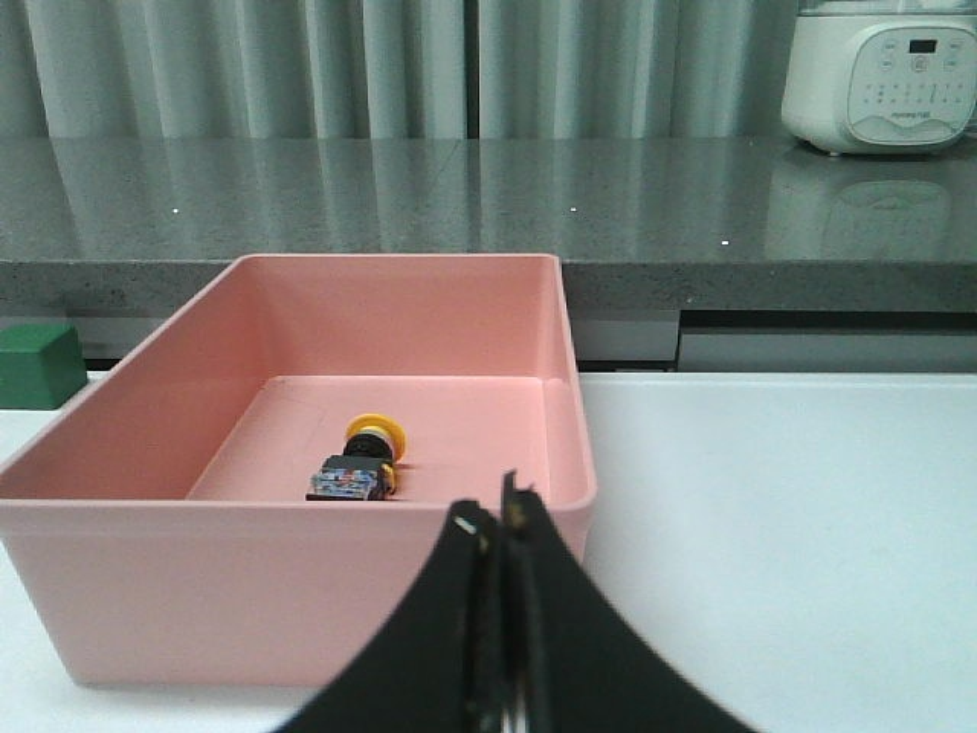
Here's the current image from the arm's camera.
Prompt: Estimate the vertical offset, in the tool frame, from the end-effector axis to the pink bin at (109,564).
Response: Down 11.1 centimetres

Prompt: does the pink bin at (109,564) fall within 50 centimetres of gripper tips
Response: Yes

